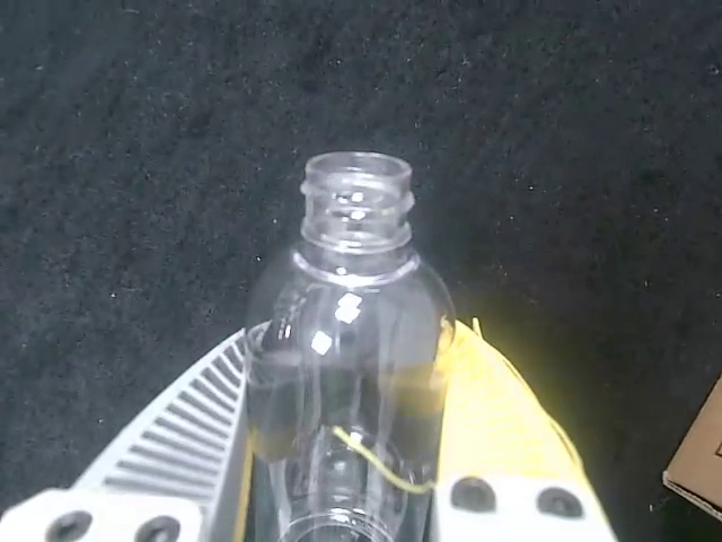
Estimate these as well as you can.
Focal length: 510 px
the point at (149, 434) distance to camera (centimeters): 9.0
the point at (163, 146) z-depth (centimeters): 16.7
depth to the point at (23, 232) (centimeters): 16.4
the point at (229, 421) compared to the point at (539, 148), nearer: point at (229, 421)
lens-to-point at (604, 115) distance (centimeters): 17.4
depth reading for the point at (210, 277) (centimeters): 16.5
